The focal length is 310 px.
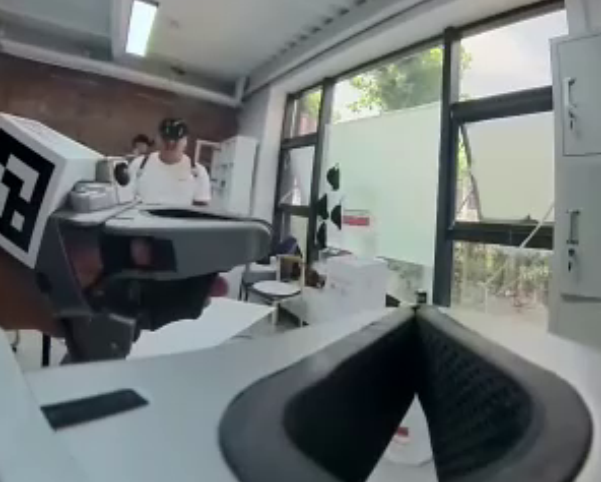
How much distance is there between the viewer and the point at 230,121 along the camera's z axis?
15.941 ft

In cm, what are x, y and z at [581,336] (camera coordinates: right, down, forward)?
(81.7, 36.6, 70.8)

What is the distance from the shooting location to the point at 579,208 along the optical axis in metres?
0.67

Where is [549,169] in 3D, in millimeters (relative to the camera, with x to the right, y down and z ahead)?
(1396, -344, 1332)

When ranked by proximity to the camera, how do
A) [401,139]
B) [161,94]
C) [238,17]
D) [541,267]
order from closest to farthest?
[541,267]
[401,139]
[238,17]
[161,94]

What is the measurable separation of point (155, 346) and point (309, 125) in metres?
3.17

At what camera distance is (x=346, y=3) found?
2149 millimetres

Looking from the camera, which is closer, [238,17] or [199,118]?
[238,17]

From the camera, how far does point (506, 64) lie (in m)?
1.46

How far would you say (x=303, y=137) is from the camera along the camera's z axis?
12.013ft

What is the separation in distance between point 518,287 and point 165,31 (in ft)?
14.20

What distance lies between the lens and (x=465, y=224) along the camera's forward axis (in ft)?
5.92

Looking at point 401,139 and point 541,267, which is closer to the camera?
point 541,267

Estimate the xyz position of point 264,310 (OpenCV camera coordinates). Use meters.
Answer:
(-0.158, 0.299, 1.436)

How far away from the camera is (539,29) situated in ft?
3.97

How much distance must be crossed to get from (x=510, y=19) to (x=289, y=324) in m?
3.31

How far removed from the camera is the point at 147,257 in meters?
0.21

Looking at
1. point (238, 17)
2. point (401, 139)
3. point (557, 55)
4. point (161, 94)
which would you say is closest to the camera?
point (557, 55)

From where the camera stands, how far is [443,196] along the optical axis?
1887 millimetres

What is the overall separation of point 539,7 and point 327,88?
2402 mm

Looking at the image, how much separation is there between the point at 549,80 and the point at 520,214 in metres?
0.88

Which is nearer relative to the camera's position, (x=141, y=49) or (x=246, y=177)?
(x=141, y=49)

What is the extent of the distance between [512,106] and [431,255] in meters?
1.22
